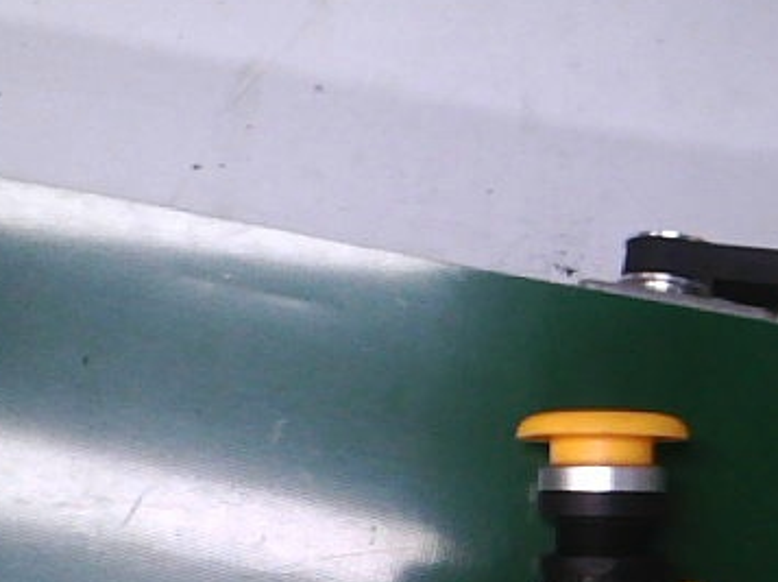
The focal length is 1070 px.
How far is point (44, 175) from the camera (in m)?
0.350
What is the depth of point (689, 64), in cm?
34.6
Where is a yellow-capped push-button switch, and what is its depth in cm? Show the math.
Location: (587, 437)
Endpoints: (517, 438), (687, 438)
Size in the image = 687 − 517 = 170 px
True size ≈ 4.0 cm
Depth = focal length × true size ÷ size in the image = 1070 × 4.0 ÷ 170 = 25.2 cm
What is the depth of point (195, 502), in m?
0.263
